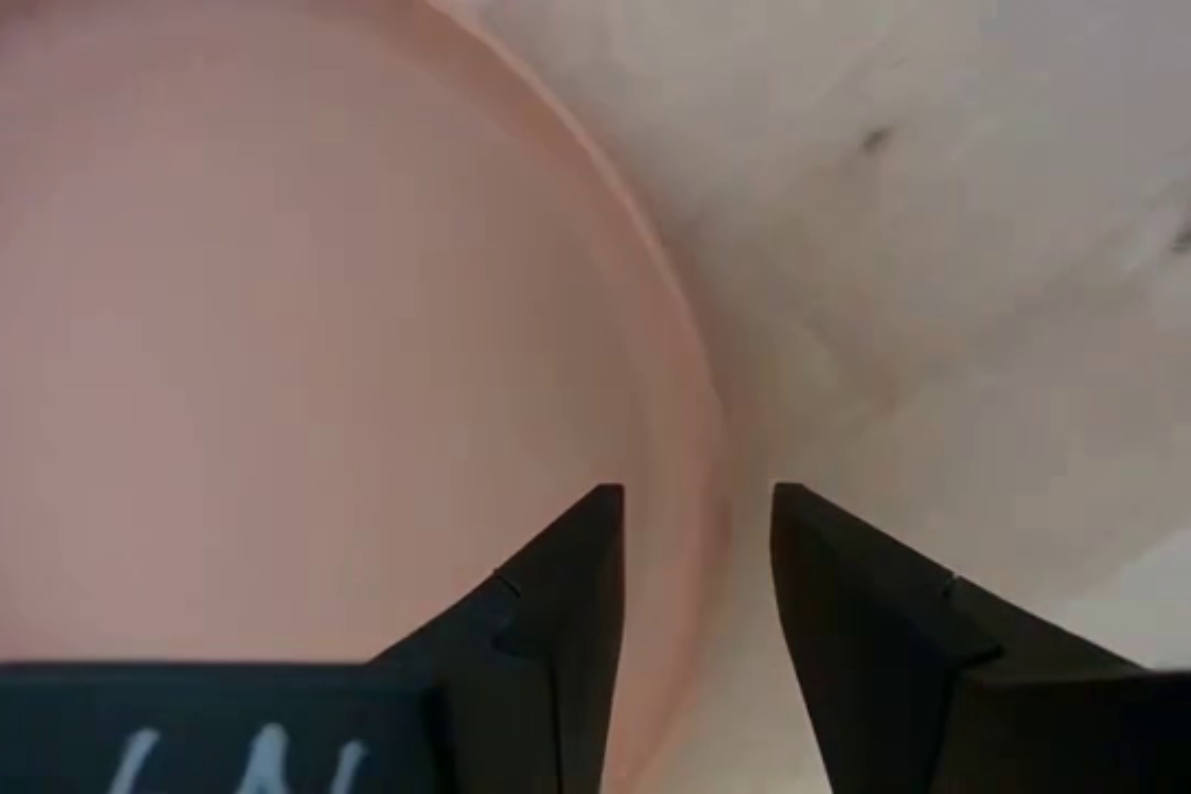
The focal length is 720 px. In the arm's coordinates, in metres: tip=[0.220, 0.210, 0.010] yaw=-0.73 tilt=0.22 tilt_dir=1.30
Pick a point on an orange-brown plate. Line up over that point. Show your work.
Orange-brown plate: pixel (252, 331)
Where the gripper would land: (698, 509)
Error right in the picture ~ -0.077 m
Error up in the picture ~ 0.029 m
Picture right, in the arm's axes = (cos(yaw), sin(yaw)) = (cos(-0.73), sin(-0.73)) = (0.745, -0.667)
Picture up, in the arm's axes = (-sin(yaw), cos(yaw)) = (0.667, 0.745)
Move = error right * picture right + error up * picture up = -0.077 * (0.745, -0.667) + 0.029 * (0.667, 0.745) = (-0.038, 0.073) m
New position = tip + move = (0.220, 0.210) + (-0.038, 0.073) = (0.182, 0.283) m
Distance to move = sqrt((-0.038)**2 + 0.073**2) = 0.082 m
Lined up before the move (within 0.02 m)? 0.082 >= 0.02, so no
